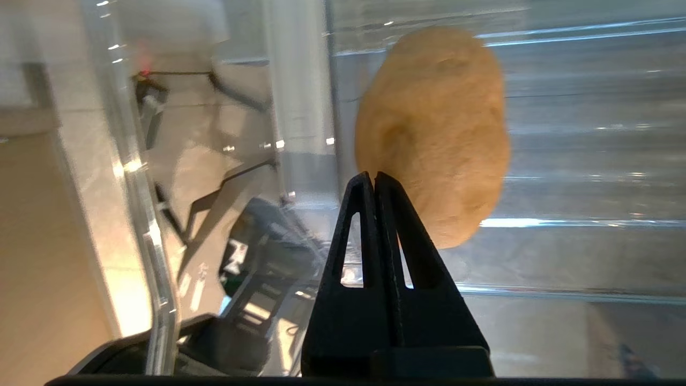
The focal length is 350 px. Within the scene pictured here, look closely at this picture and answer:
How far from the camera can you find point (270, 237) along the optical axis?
3.207 feet

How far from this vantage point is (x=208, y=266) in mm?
1017

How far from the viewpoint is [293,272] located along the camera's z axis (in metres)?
0.966

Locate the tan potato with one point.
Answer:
(434,134)
